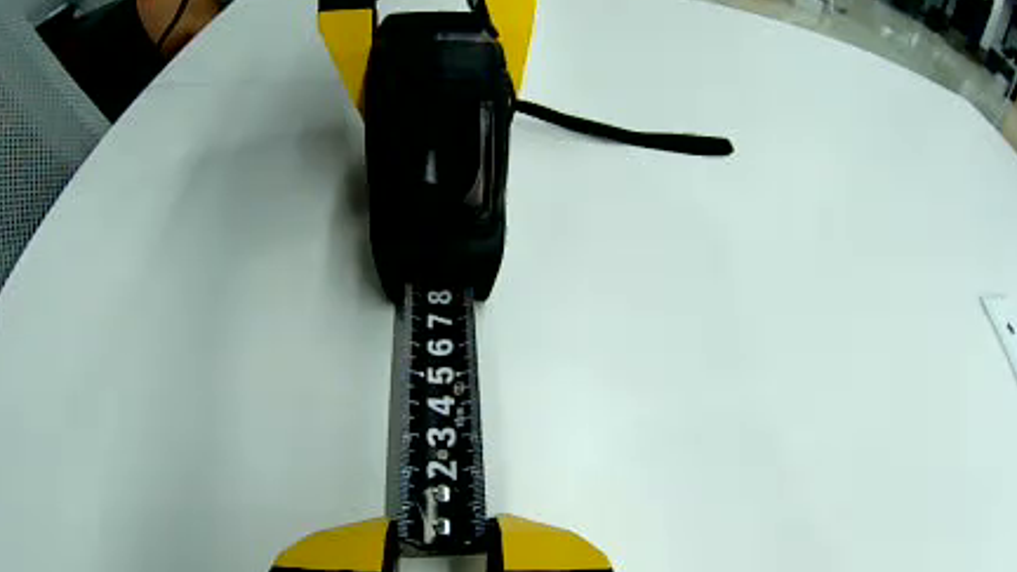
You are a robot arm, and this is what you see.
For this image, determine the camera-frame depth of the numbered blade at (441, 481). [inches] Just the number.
4.9

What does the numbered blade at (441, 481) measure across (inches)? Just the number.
0.8

